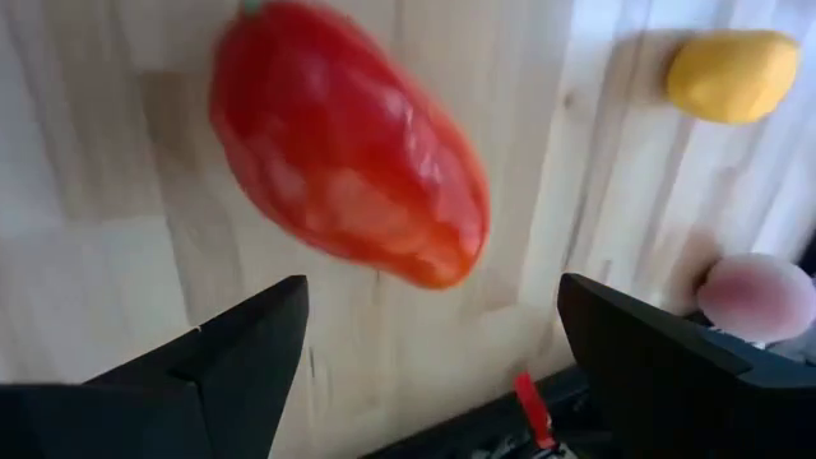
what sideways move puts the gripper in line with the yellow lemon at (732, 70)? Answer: About 6.3 inches right, I think.
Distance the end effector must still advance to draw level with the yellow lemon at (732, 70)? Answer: 5.4 inches ahead.
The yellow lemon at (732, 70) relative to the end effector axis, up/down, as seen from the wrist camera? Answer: 2.3 inches up.
